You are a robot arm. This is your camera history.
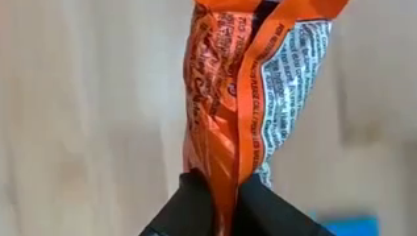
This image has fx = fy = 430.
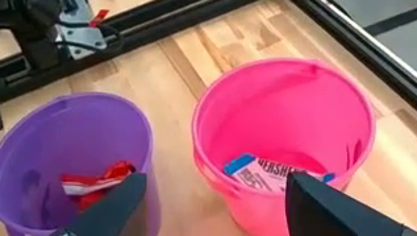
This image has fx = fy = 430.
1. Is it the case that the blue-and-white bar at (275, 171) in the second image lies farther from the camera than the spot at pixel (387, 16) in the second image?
No
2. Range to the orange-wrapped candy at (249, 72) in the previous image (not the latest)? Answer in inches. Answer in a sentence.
Relative to the camera, the orange-wrapped candy at (249, 72) in the previous image (not the latest) sits at a depth of 3.6 inches.
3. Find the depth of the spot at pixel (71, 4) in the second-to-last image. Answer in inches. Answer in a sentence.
In camera coordinates, the spot at pixel (71, 4) in the second-to-last image has a depth of 8.7 inches.
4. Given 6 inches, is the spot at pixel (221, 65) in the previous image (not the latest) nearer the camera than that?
Yes
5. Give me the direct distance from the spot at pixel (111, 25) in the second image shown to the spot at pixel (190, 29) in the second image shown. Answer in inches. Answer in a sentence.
The direct distance between the spot at pixel (111, 25) in the second image shown and the spot at pixel (190, 29) in the second image shown works out to 4.6 inches.
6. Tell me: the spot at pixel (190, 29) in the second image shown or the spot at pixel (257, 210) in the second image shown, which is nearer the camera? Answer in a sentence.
Between the spot at pixel (190, 29) in the second image shown and the spot at pixel (257, 210) in the second image shown, the one closer to the camera is the spot at pixel (257, 210) in the second image shown.
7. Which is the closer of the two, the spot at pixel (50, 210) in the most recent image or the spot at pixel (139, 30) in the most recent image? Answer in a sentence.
Of the spot at pixel (50, 210) in the most recent image and the spot at pixel (139, 30) in the most recent image, nearest the camera position is the spot at pixel (50, 210) in the most recent image.
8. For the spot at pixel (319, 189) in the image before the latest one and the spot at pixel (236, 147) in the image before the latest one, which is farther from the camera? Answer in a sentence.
Comparing the spot at pixel (319, 189) in the image before the latest one with the spot at pixel (236, 147) in the image before the latest one, the object at greater depth is the spot at pixel (319, 189) in the image before the latest one.
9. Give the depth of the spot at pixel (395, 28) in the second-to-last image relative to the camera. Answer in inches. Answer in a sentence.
The camera sees the spot at pixel (395, 28) in the second-to-last image at a depth of 7.8 inches.
